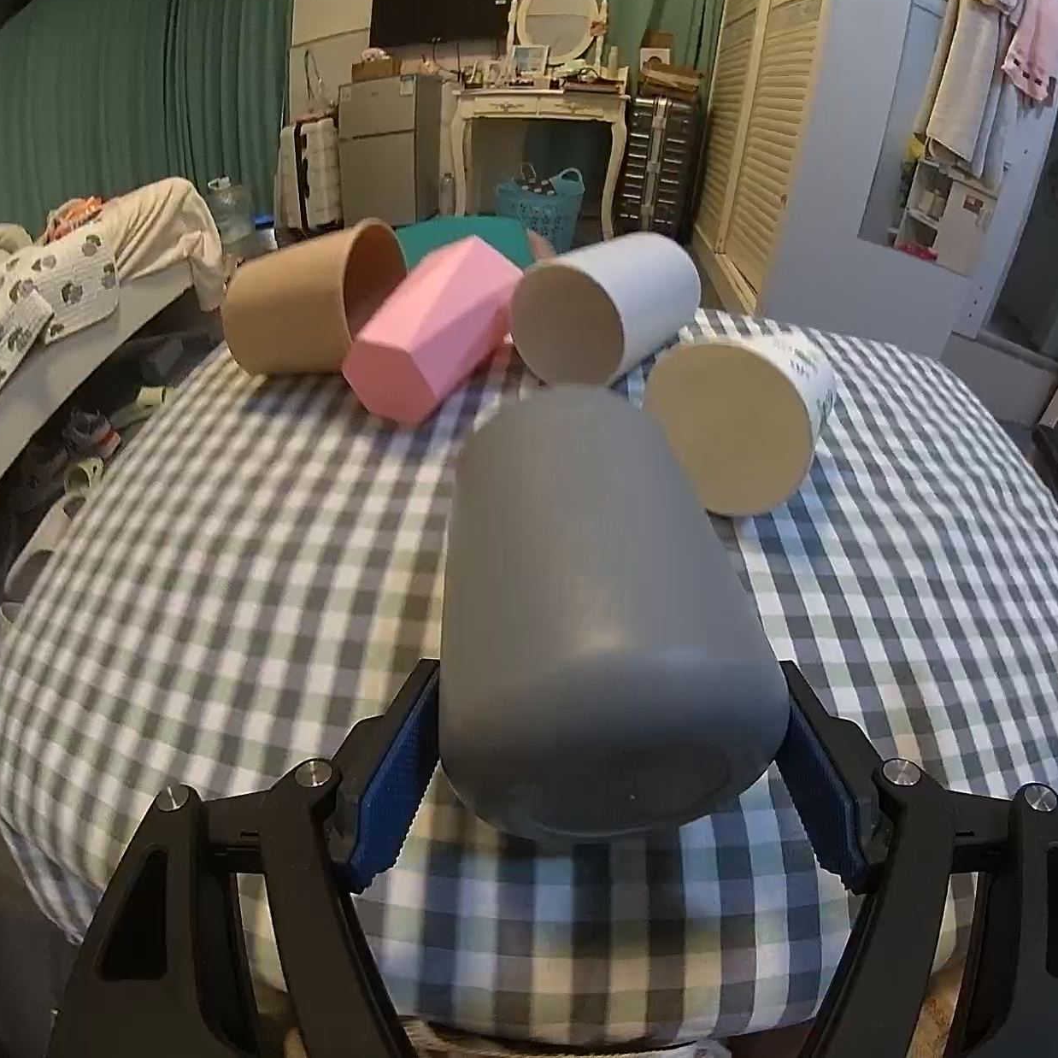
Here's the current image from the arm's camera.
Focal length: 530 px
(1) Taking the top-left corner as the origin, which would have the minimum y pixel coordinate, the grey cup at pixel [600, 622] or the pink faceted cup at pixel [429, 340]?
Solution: the pink faceted cup
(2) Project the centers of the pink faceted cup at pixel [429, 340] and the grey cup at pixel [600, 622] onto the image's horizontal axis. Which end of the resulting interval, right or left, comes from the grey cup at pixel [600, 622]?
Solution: right
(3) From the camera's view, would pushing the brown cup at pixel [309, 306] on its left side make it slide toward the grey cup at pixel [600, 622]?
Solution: yes
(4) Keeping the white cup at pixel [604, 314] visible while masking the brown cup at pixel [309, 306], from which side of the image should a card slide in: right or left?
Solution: left
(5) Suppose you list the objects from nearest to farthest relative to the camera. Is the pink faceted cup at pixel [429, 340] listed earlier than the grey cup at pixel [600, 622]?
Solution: no
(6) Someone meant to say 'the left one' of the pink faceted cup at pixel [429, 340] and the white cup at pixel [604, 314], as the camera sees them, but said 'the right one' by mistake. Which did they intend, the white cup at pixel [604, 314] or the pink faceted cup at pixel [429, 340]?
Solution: the pink faceted cup
